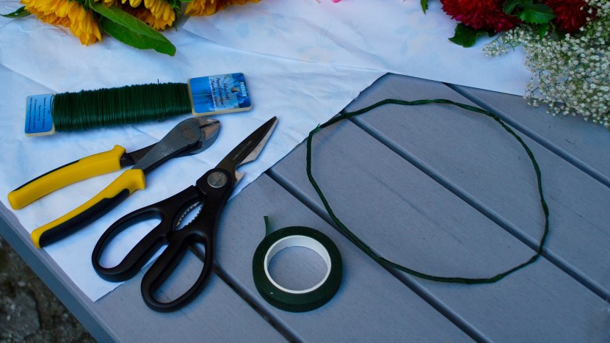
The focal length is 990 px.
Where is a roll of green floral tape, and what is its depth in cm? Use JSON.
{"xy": [290, 294], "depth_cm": 83.3}
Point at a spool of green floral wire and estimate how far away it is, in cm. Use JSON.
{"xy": [133, 103], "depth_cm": 95.5}
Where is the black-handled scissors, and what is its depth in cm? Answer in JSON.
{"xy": [178, 236], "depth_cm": 86.3}
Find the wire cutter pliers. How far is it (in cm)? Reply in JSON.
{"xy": [117, 188], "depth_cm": 88.1}
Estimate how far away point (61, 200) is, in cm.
89.7
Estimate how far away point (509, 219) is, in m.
0.902
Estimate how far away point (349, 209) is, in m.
0.905
